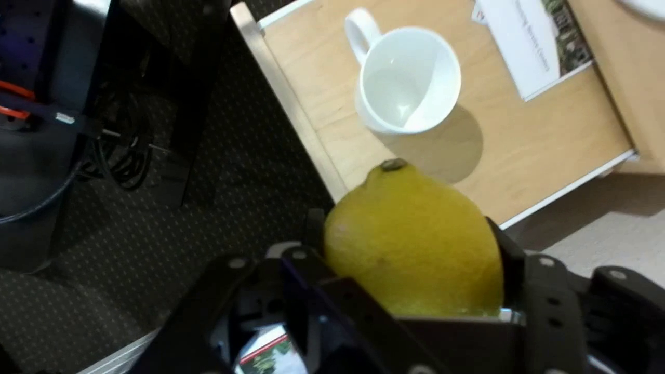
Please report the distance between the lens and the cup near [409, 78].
About 0.424 m.
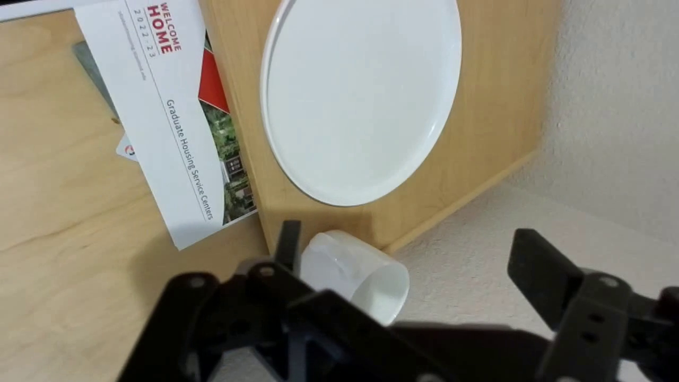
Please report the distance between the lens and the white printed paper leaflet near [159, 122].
About 0.336 m.
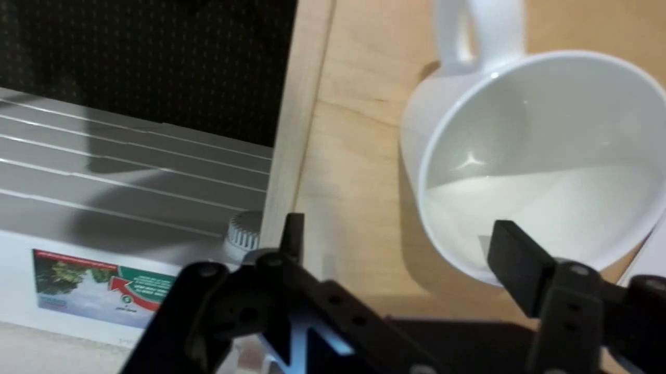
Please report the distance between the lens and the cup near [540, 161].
About 0.210 m.
